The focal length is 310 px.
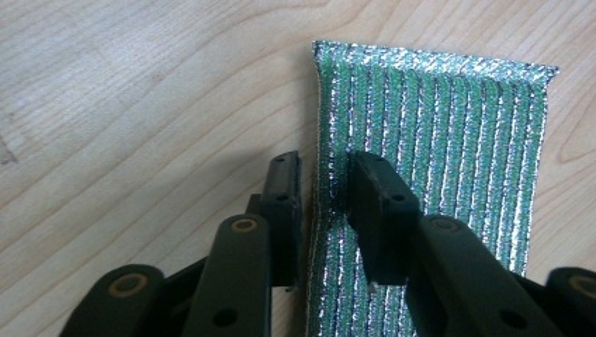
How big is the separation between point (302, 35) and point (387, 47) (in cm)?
3.1

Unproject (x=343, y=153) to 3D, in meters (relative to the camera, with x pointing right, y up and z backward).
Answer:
(0.015, 0.005, -0.100)

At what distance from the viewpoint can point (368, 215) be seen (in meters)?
0.08

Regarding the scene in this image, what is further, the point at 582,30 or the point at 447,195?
the point at 582,30

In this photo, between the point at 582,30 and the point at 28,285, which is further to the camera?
the point at 582,30

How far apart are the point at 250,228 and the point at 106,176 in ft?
0.22

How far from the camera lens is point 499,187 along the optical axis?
11.3cm

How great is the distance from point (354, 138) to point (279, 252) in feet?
0.15

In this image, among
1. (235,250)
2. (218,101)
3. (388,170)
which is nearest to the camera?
(235,250)

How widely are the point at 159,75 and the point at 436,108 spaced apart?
96 millimetres

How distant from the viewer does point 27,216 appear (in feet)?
0.34

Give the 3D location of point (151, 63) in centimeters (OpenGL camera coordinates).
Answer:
(-5.1, 3.6, -10.5)

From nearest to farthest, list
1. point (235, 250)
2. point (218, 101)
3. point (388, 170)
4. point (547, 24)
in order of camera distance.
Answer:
point (235, 250) < point (388, 170) < point (218, 101) < point (547, 24)

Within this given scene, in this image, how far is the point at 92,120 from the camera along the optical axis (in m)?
0.10

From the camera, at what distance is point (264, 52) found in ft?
0.37

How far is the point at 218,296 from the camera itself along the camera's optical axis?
0.05 m

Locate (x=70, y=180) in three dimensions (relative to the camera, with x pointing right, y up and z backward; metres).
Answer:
(-0.078, -0.004, -0.104)

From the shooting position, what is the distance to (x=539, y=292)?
6.1 cm

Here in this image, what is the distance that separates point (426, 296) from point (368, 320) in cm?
4.5

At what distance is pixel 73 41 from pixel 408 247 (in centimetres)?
12.1

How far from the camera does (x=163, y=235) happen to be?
111 mm

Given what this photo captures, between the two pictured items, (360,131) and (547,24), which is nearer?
(360,131)

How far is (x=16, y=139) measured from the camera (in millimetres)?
100
